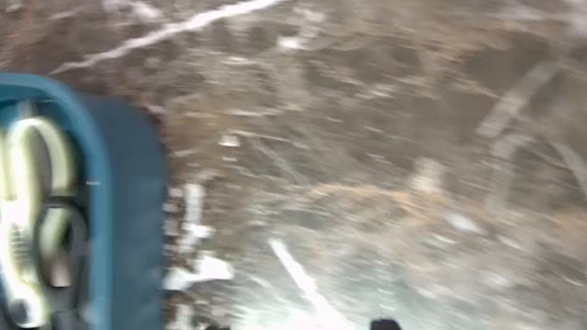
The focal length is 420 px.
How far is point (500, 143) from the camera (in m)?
0.195
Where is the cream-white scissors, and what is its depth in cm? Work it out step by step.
Pixel: (4, 192)
Edges: (11, 126), (32, 327)
Apparent size = √((32 − 11)² + (327 − 126)²) = 202 px
Real size ≈ 11.4 cm
Depth = focal length × real size / apparent size = 420 × 11.4 / 202 = 23.7 cm
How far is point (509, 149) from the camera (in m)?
0.193
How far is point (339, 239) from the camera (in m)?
0.220
